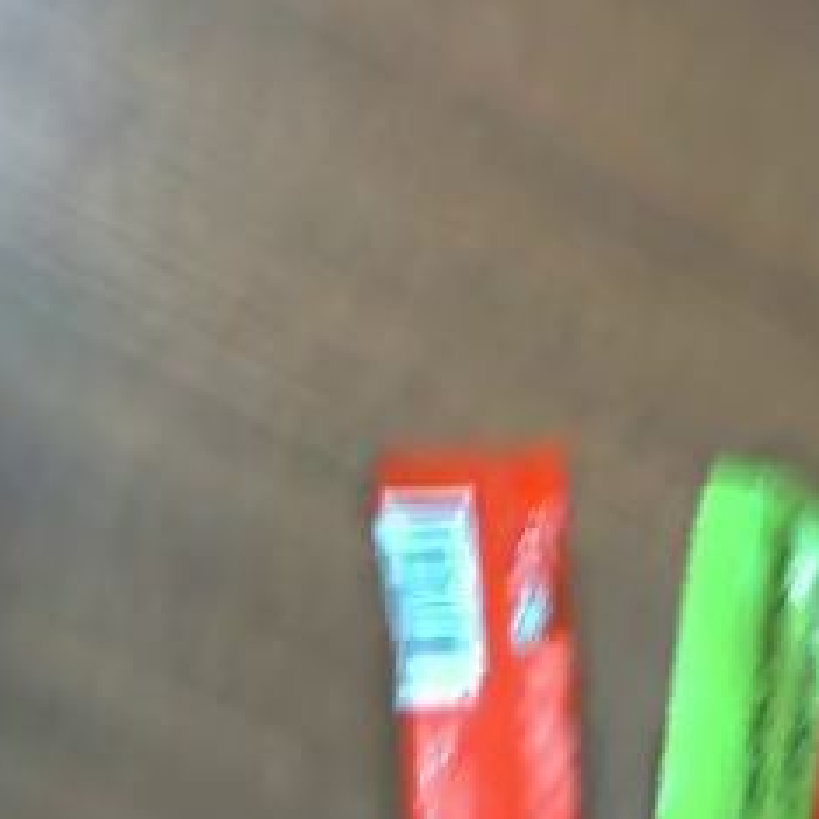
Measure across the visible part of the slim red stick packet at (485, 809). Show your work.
True size: about 3.1 cm
Endpoints: (409, 814), (580, 803)
Apparent size = sqrt((580 - 409)^2 + (814 - 803)^2) = 171 px
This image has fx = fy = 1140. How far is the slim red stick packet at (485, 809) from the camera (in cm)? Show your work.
Distance from the camera = focal length * true size / apparent size = 1140 * 3.1 / 171 = 20.7 cm
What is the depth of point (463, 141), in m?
0.20
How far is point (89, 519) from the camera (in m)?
0.19
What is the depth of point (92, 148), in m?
0.19
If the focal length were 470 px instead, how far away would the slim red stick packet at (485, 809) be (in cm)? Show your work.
Distance from the camera = focal length * true size / apparent size = 470 * 3.1 / 171 = 8.5 cm
